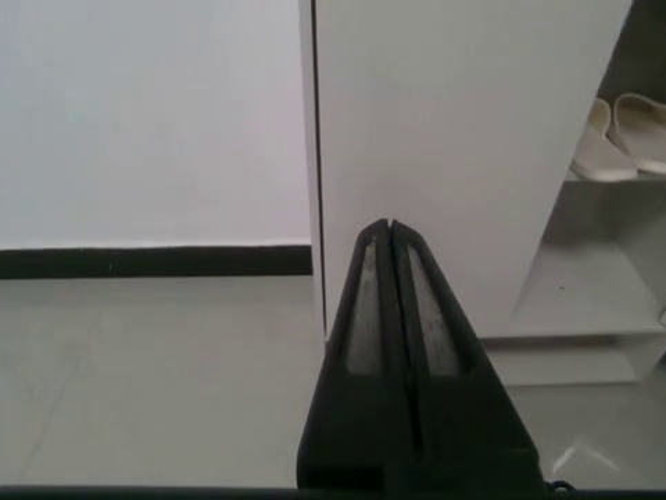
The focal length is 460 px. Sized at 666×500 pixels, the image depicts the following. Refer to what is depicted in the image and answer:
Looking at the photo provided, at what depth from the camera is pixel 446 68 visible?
0.326 meters

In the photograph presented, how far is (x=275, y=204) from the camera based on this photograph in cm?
70.4

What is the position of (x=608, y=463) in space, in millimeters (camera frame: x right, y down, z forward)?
(349, 270, 558)

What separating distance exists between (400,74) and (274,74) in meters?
0.289

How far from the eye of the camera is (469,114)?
350 millimetres

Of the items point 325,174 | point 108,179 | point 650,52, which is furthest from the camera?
point 108,179

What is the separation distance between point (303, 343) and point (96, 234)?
37.0 cm

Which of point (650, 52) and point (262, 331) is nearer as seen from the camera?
point (650, 52)

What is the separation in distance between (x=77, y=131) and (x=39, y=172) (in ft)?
0.324

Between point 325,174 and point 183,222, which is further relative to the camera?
point 183,222

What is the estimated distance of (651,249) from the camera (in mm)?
581

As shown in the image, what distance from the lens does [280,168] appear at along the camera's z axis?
0.663 meters

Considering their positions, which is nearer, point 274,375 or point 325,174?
point 325,174

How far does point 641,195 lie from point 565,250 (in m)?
0.120

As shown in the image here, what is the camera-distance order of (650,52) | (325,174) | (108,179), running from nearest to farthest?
(325,174), (650,52), (108,179)

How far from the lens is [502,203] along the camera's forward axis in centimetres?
40.9

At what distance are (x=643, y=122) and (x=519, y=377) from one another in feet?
1.168

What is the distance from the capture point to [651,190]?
0.580 meters

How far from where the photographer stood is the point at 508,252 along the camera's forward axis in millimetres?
451

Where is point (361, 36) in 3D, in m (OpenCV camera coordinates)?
(0.019, -0.144, 0.309)

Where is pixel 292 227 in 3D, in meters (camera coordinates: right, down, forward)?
(-0.064, -0.036, 0.733)

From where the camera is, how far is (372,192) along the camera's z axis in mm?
395

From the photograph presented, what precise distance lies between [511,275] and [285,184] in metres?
0.352
